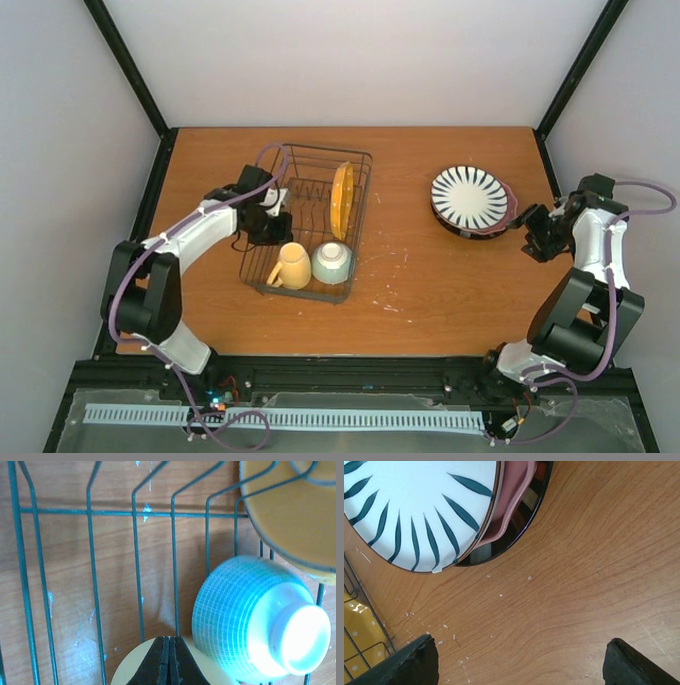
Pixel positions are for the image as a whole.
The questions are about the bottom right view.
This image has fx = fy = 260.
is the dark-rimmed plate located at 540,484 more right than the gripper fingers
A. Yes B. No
A.
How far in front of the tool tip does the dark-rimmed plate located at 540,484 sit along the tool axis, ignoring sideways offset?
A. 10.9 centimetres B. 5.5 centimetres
A.
